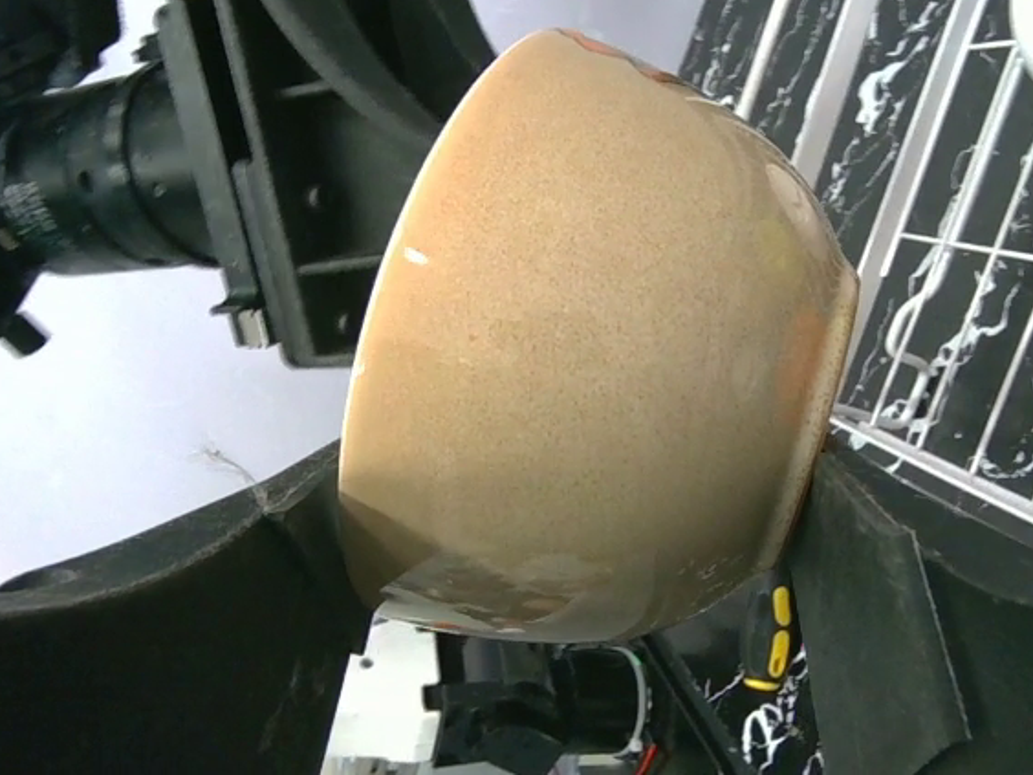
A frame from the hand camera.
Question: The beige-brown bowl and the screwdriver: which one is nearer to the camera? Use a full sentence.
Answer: Of the beige-brown bowl and the screwdriver, nearest the camera position is the beige-brown bowl.

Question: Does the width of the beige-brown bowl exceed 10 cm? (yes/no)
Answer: no

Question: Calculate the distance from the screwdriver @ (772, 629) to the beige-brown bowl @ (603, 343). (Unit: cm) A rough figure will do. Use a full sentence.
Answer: The distance from the screwdriver @ (772, 629) to the beige-brown bowl @ (603, 343) is 34 cm.

